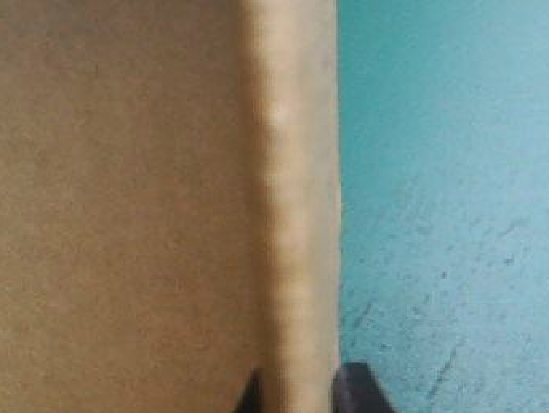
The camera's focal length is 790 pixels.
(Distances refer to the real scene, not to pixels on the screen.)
Please compute the straight-line distance between point [96, 264] and point [455, 373]. A rough figure will do. Reply in plain English. Answer: Roughly 25 centimeters in a straight line.
Point [416, 348] is less than 16 centimeters from camera, true? Answer: No.
In this image, is point [39, 176] over 8.9 centimeters away from the camera? Answer: Yes.
